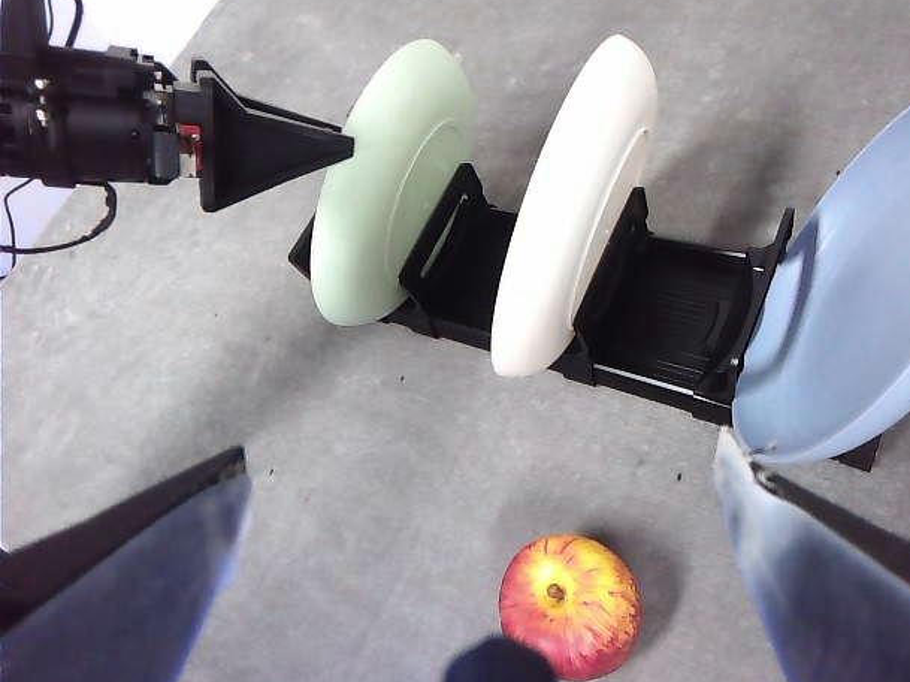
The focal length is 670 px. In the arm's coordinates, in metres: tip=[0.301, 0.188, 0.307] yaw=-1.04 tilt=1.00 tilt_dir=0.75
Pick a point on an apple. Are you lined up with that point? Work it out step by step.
Apple: at (570, 600)
Where the gripper would land if lowered vertically: (657, 671)
Offset right in the picture ≈ -0.034 m
Offset up in the picture ≈ 0.026 m
Picture right, in the arm's axes = (cos(yaw), sin(yaw)) = (cos(-1.04), sin(-1.04)) = (0.506, -0.862)
Picture up, in the arm's axes = (-sin(yaw), cos(yaw)) = (0.862, 0.506)
Move = offset right × picture right + offset up × picture up = -0.034 × (0.506, -0.862) + 0.026 × (0.862, 0.506) = (0.005, 0.042) m
Target = tip + move = (0.301, 0.188) + (0.005, 0.042) = (0.306, 0.230) m
Distance to move = √(0.005² + 0.042²) = 0.042 m
Lined up (within 0.02 m)? 0.042 ≥ 0.02, so no
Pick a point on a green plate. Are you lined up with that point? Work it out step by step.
Green plate: at (410, 120)
Where the gripper would land if lowered vertically: (657, 671)
Offset right in the picture ≈ -0.087 m
Offset up in the picture ≈ 0.269 m
Picture right, in the arm's axes = (cos(yaw), sin(yaw)) = (cos(-1.04), sin(-1.04)) = (0.506, -0.862)
Picture up, in the arm's axes = (-sin(yaw), cos(yaw)) = (0.862, 0.506)
Move = offset right × picture right + offset up × picture up = -0.087 × (0.506, -0.862) + 0.269 × (0.862, 0.506) = (0.188, 0.211) m
Target = tip + move = (0.301, 0.188) + (0.188, 0.211) = (0.489, 0.399) m
Distance to move = √(0.188² + 0.211²) = 0.283 m
Lined up (within 0.02 m)? 0.283 ≥ 0.02, so no
